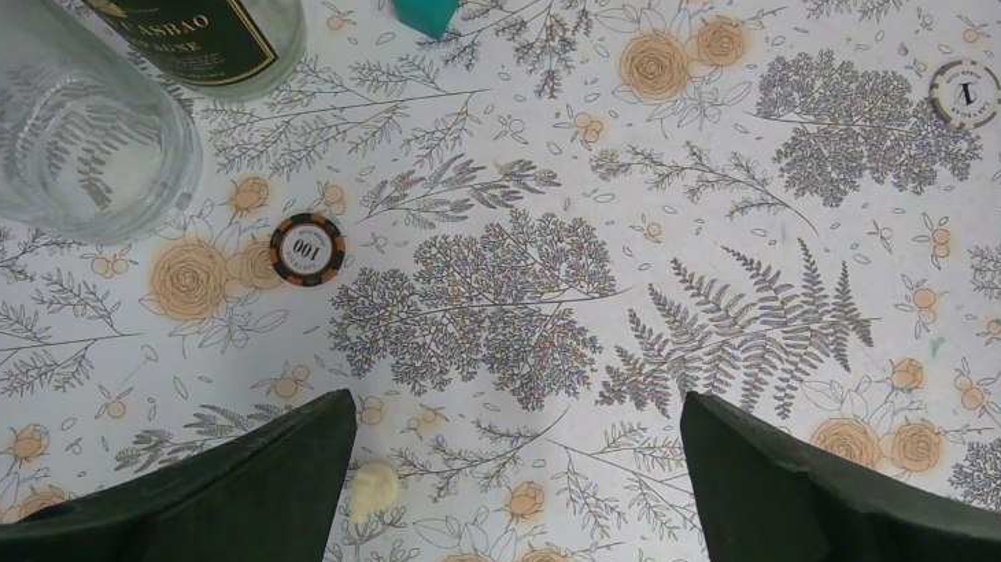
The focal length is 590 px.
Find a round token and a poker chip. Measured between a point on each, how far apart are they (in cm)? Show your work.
Round token: at (964, 85), depth ≈ 33.0 cm
Poker chip: at (306, 244), depth ≈ 31.2 cm
Gap across the image ≈ 37.7 cm
Depth gap = 33.0 - 31.2 = 1.8 cm
Straight-line distance = √(gap across the image² + depth gap²) = √(37.7² + 1.8²) = 37.7 cm
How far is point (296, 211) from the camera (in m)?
0.32
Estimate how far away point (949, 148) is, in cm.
33.1
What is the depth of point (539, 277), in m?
0.32
